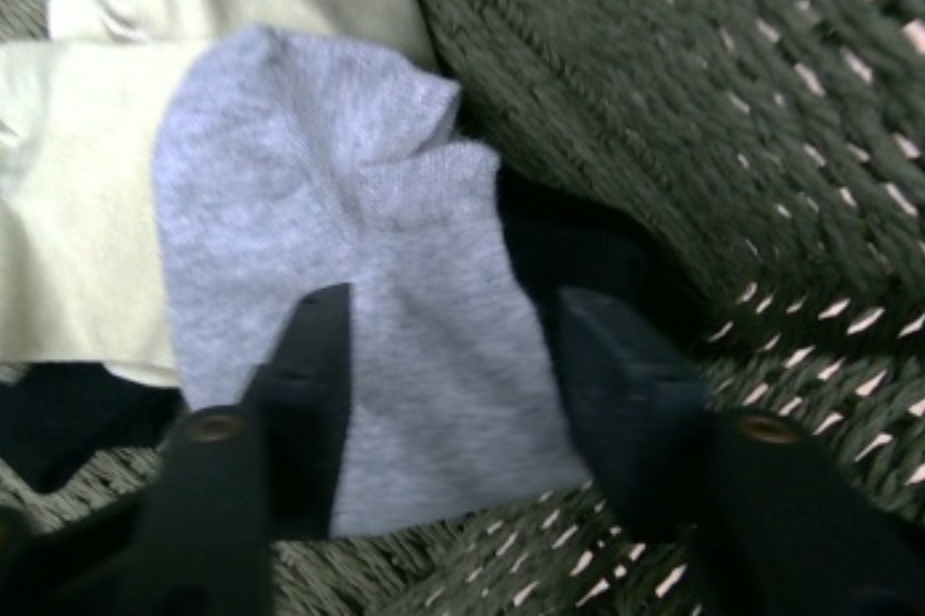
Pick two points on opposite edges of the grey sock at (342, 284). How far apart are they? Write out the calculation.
Physical size: about 10.9 cm
Opposite edges: (269, 29), (412, 524)
Size in pixels = sqrt((412 - 269)^2 + (524 - 29)^2) = 515 px
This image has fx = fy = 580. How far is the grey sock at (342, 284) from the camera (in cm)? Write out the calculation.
Depth = focal length * physical size / size in pixels = 580 * 10.9 / 515 = 12.3 cm
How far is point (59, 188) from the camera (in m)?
0.138
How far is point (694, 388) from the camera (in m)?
0.068
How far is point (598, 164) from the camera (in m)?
0.166
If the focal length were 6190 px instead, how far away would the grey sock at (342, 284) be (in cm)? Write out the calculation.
Depth = focal length * physical size / size in pixels = 6190 * 10.9 / 515 = 131.0 cm
